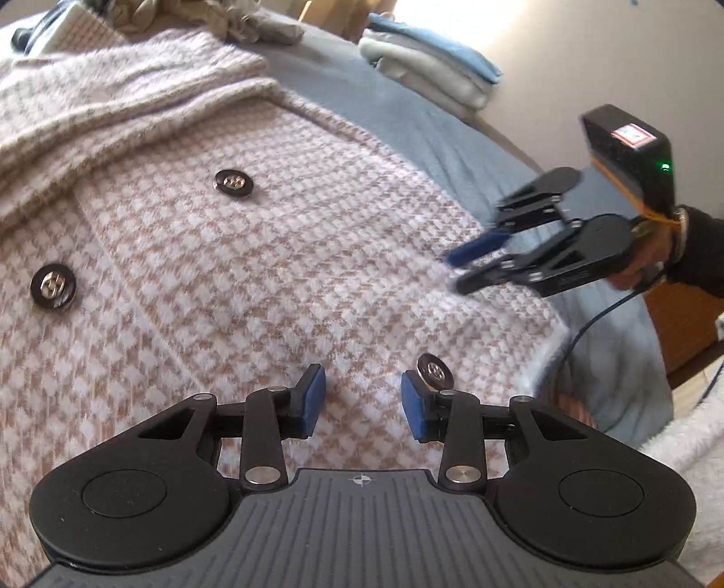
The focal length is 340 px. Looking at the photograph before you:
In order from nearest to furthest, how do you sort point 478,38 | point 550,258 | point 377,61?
point 550,258
point 377,61
point 478,38

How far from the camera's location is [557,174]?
252 mm

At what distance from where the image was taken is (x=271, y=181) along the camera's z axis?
0.22m

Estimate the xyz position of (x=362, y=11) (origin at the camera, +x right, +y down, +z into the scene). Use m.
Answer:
(-0.004, -1.467, 1.283)

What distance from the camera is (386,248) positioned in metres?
0.23

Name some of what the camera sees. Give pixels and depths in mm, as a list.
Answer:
- fuzzy pink-and-white houndstooth cardigan (254, 281): 165 mm
- grey-blue bedspread (421, 131): 449 mm

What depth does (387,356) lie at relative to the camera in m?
0.18

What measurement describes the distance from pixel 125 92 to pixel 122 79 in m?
0.03

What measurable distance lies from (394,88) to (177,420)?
63.6 centimetres

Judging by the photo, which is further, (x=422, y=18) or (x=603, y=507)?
(x=422, y=18)

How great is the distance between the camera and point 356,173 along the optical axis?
273mm

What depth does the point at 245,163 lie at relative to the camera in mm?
214

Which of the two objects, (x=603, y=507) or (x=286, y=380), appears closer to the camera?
(x=603, y=507)

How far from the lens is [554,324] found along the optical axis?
0.27 metres

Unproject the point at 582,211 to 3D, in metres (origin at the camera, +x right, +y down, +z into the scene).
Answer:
(0.164, -0.064, 0.209)

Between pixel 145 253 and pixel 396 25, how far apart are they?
2.221 feet

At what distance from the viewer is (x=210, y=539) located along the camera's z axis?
41mm

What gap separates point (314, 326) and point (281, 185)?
11.1cm
